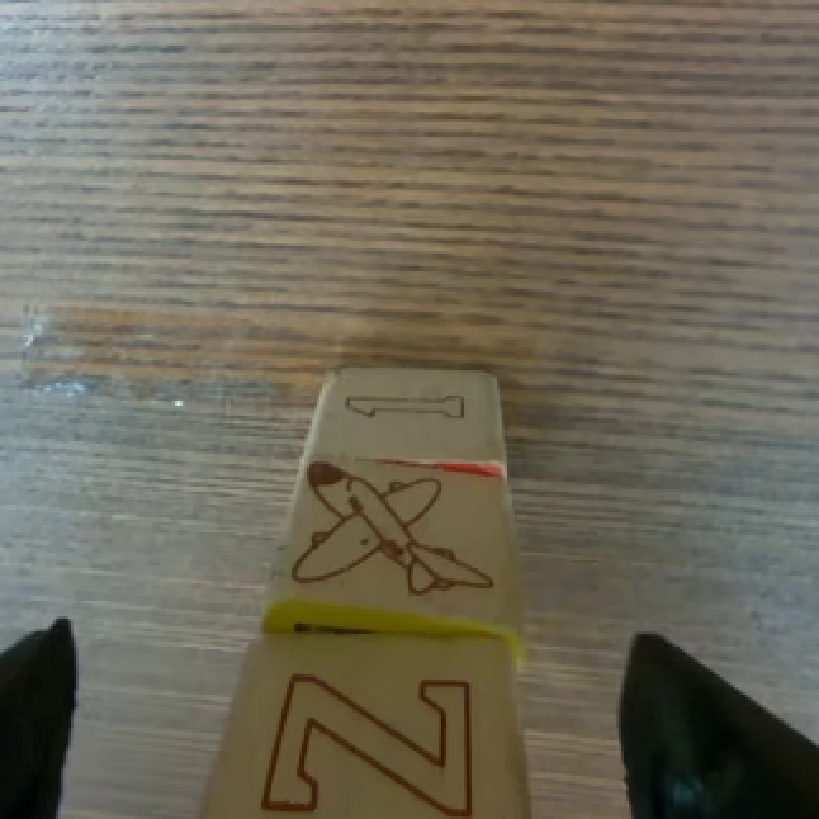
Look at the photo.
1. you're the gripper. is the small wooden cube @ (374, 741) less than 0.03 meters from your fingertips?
Yes
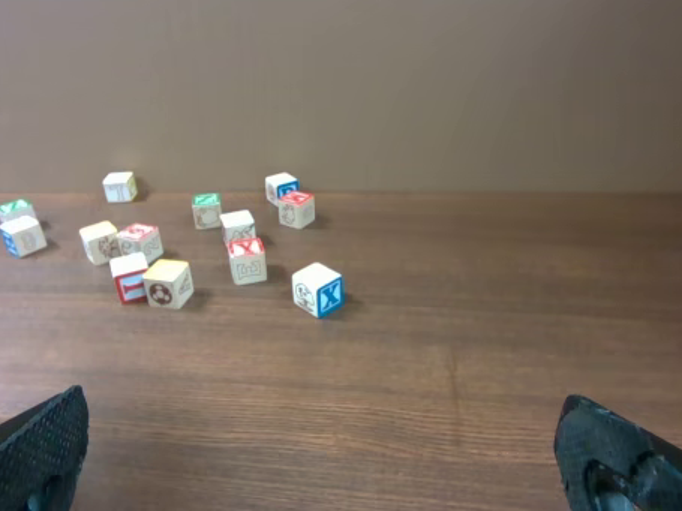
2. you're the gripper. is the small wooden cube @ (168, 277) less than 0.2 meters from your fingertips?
No
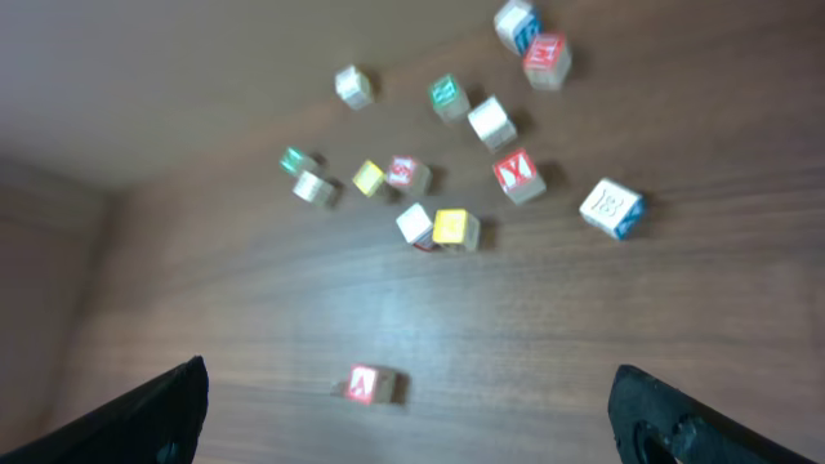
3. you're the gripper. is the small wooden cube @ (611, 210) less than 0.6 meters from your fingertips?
Yes
